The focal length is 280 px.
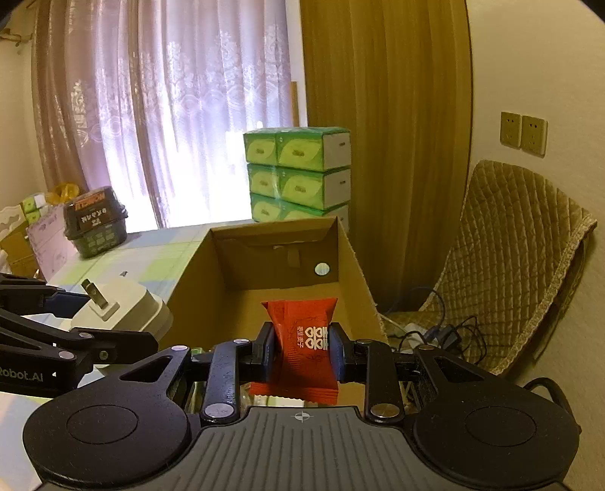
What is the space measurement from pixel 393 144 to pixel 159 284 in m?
0.69

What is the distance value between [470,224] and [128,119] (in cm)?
172.1

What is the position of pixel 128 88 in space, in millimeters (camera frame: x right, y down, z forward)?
(-979, -980, 1162)

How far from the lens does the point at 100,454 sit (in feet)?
0.11

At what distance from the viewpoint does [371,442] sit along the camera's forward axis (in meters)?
0.05

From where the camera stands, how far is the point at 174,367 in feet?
0.24

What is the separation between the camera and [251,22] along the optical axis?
109.1cm

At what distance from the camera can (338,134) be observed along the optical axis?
1.740 ft

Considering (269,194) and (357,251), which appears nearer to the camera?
(269,194)

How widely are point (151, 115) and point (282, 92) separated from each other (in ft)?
2.47

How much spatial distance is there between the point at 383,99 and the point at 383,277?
57.3cm

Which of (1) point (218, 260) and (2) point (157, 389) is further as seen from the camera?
(1) point (218, 260)

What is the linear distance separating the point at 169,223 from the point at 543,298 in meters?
1.83

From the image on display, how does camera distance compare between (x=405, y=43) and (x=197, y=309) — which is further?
(x=405, y=43)

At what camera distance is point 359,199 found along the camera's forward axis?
79.1 cm

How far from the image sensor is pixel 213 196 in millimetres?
1632

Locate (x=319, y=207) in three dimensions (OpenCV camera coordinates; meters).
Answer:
(0.039, -0.112, 0.583)

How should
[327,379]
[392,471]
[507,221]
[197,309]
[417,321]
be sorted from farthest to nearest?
[417,321], [507,221], [197,309], [327,379], [392,471]

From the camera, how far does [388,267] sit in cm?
91.9

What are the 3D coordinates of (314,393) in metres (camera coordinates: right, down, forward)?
(0.006, 0.065, 0.129)

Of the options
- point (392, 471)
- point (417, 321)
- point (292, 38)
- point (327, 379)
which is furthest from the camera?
point (292, 38)

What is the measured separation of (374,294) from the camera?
978 mm

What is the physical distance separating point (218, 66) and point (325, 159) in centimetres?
120.9
